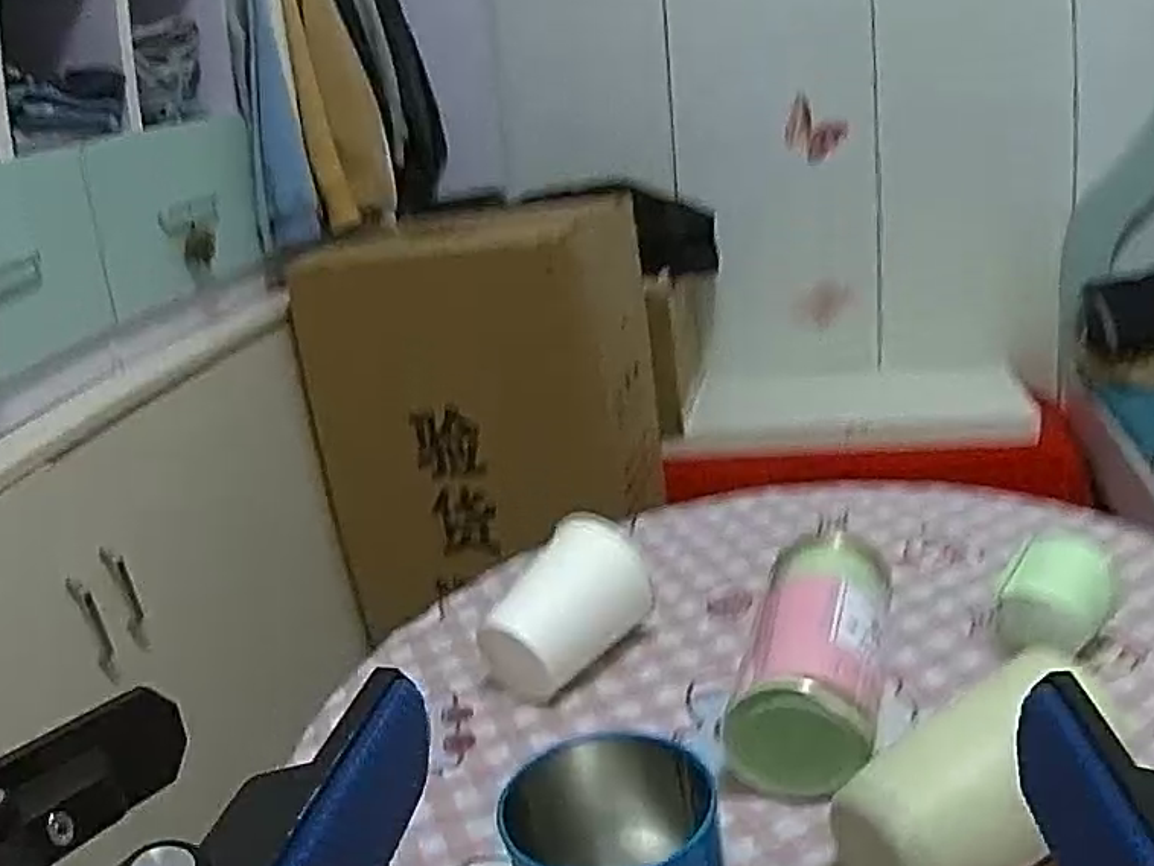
From which side of the photo should a sideways-moving cover start so that the pink-green can at (796,729) stays visible longer than the blue-black can at (611,819), right or left? Left
With a depth crop keeping only points closer than some threshold, which of the blue-black can at (611,819) or the white paper cup at (577,600) could be kept while the other is removed? The blue-black can
Suppose a calibration error shifted a marker from the blue-black can at (611,819) to the pink-green can at (796,729). In which direction is the shift, left or right? Right
Would the blue-black can at (611,819) take up more of the picture if it were relocated to the white paper cup at (577,600)'s position? No
